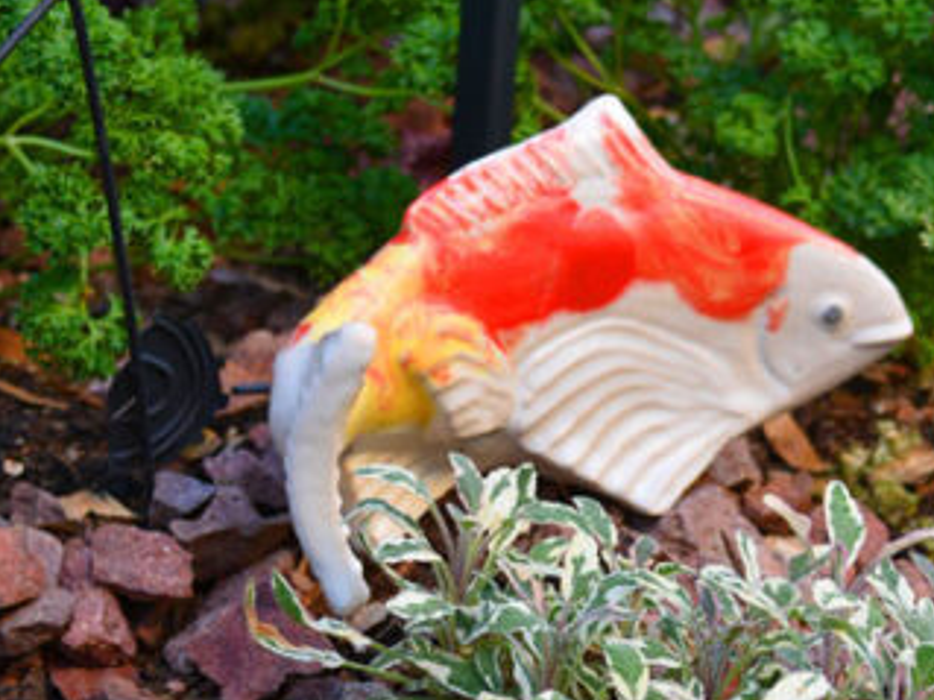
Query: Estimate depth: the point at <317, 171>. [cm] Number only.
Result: 136.6
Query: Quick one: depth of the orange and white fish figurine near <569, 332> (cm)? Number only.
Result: 120.6
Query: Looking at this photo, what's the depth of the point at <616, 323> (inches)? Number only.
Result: 47.9
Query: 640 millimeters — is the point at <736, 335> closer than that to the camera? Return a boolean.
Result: false
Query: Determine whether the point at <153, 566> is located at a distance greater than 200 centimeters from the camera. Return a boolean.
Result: false
